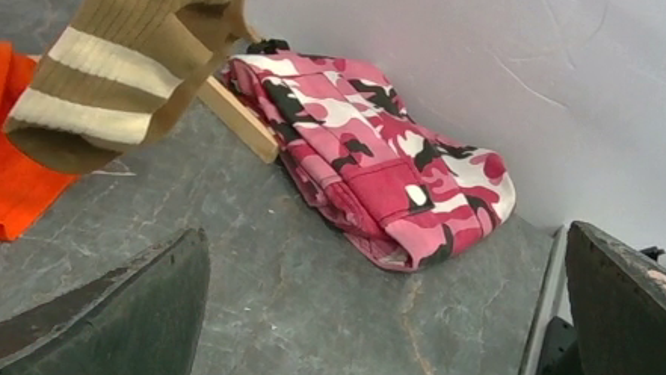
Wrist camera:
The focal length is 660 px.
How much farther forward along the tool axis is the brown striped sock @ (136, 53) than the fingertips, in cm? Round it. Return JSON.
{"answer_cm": 21}
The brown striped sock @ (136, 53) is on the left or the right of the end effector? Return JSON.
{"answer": "left"}
